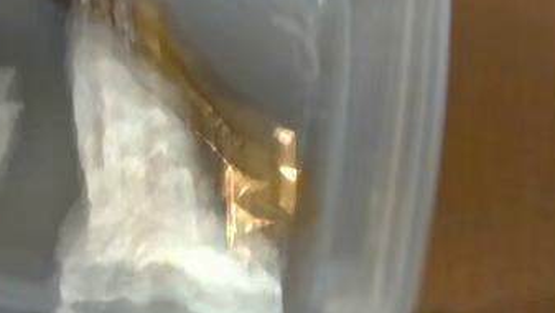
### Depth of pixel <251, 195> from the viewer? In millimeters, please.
238

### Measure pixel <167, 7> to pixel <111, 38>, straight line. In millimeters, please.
44

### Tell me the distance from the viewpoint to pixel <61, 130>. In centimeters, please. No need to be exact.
25

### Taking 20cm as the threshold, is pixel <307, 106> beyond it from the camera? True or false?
true

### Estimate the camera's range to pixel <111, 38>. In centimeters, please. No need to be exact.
24

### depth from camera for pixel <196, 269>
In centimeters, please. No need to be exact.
22

